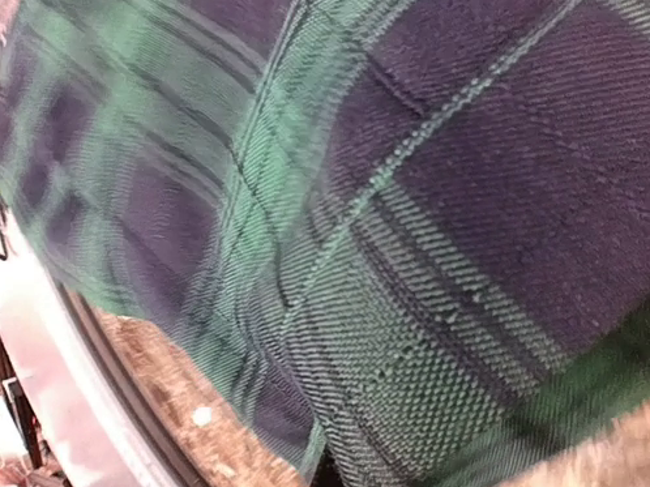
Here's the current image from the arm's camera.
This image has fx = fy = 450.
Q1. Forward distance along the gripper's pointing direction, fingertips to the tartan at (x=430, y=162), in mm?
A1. The tartan at (x=430, y=162) is 36 millimetres ahead.

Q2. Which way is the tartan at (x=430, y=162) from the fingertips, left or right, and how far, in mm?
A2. 17 millimetres to the right, roughly.

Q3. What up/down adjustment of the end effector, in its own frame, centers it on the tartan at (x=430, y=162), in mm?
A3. The gripper should go 53 millimetres up.

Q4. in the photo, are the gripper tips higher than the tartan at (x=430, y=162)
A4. No.

